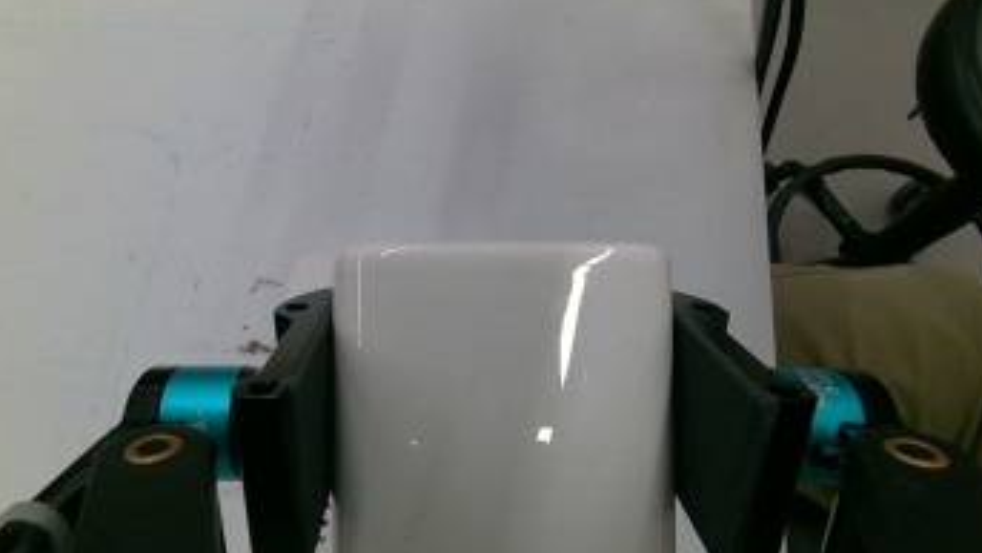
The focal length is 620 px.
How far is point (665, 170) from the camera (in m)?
0.314
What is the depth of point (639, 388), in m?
0.085
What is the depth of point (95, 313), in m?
0.304
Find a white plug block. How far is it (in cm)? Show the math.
Position in the image: (508, 477)
Opposite edges: (339, 429), (668, 429)
Span in the image = 668 - 339 = 329 px
Real span: about 4.6 cm
Depth = focal length * real span / span in the image = 620 * 4.6 / 329 = 8.7 cm
